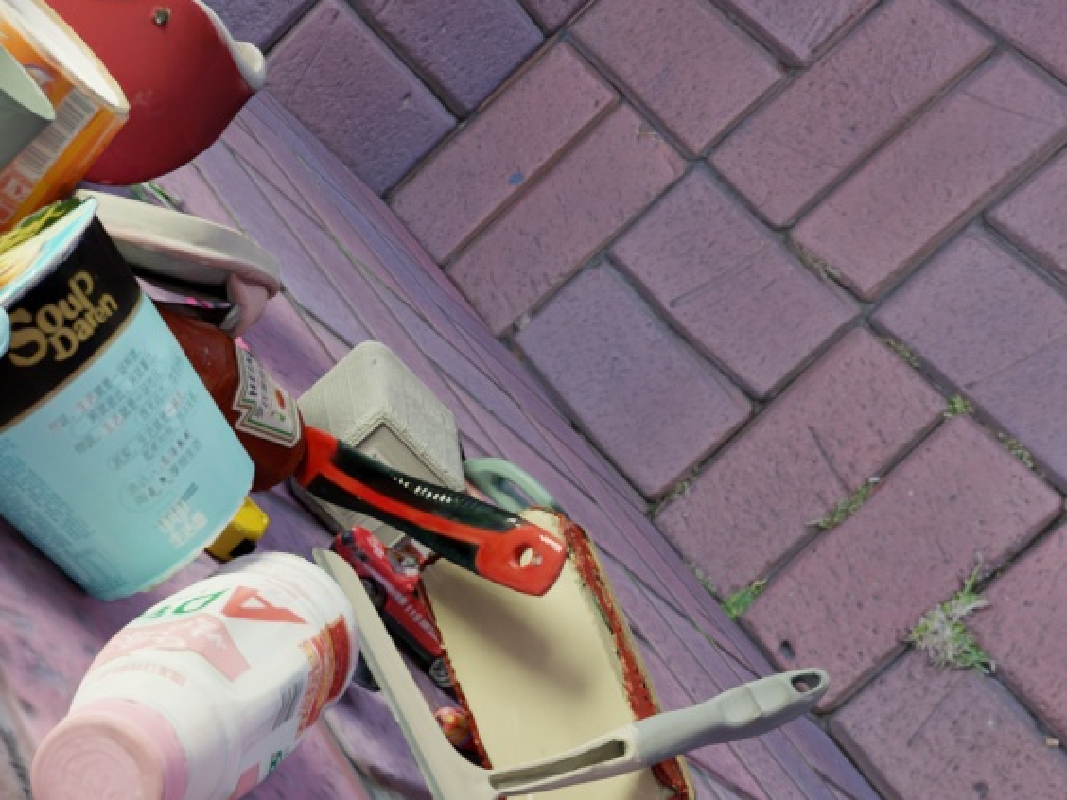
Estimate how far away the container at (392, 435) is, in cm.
107.4
